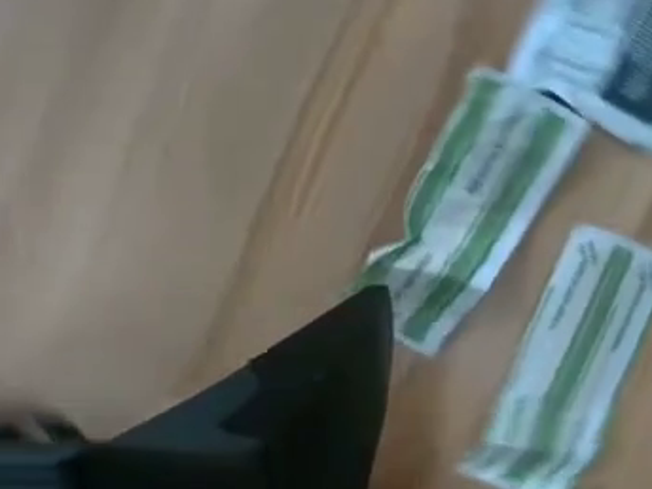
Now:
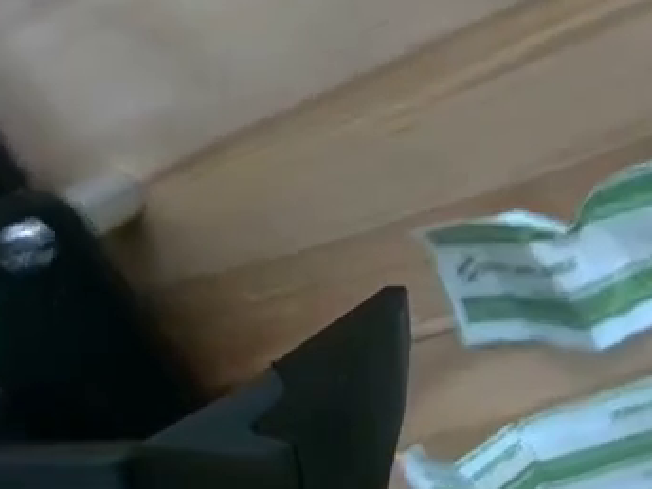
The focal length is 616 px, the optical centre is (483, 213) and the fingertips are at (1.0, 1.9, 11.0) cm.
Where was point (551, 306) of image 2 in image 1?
[441, 289]
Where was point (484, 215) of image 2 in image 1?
[360, 267]
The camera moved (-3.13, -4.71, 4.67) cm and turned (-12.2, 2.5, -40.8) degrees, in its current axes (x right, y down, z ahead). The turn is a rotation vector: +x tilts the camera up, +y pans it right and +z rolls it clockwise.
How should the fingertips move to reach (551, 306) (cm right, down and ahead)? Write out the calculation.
In image 1: (441, 289)
Lens distortion: small
Without the rotation = (441, 289) rotated by (12.2, -2.5, 40.8) degrees = (421, 113)
Parallax in y = 113 - 306 = -193 px
Pixels from centre = 113 - 213 = -100 px
Depth = (focal length * move down - pixels from centre * move ahead) / parallax = (616 * (-4.71) - (-100) * 4.67) / (-193) = (-2901.36 - (-467)) / (-193) = -2434.36 / (-193) = 12.6 cm
Right of the camera = (x - centre x) * depth / focal length = (551 - 483) * 12.6 / 616 = 1.4 cm
Down from the camera = (y - centre y) * depth / focal length = (306 - 213) * 12.6 / 616 = 1.9 cm
Offset = (right, down, depth) - fingertips = (1.4, 1.9, 12.6) - (1.0, 1.9, 11.0) = (0.4, 0.0, 1.6) cm
Between the fingers? no
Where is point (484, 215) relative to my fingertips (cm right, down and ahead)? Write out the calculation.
In image 1: (360, 267)
Lens distortion: small
Without the rotation = (360, 267) rotated by (12.2, -2.5, 40.8) degrees = (372, 40)
Parallax in y = 40 - 215 = -175 px
Pixels from centre = 40 - 213 = -173 px
Depth = (focal length * move down - pixels from centre * move ahead) / parallax = (616 * (-4.71) - (-173) * 4.67) / (-175) = (-2901.36 - (-807.91)) / (-175) = -2093.45 / (-175) = 12.0 cm
Right of the camera = (x - centre x) * depth / focal length = (484 - 483) * 12.0 / 616 = 0.0 cm
Down from the camera = (y - centre y) * depth / focal length = (215 - 213) * 12.0 / 616 = 0.0 cm
Offset = (right, down, depth) - fingertips = (0.0, 0.0, 12.0) - (1.0, 1.9, 11.0) = (-1.0, -1.9, 1.0) cm
Between the fingers? no
